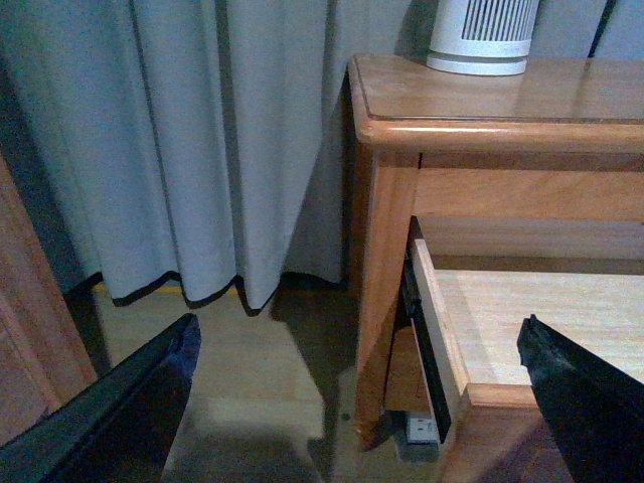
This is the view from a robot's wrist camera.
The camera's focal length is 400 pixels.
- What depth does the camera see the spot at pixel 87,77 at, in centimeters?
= 60.0
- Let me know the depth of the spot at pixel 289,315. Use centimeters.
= 86.1
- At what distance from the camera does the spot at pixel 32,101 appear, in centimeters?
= 66.7
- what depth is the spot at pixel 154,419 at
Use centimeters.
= 7.9
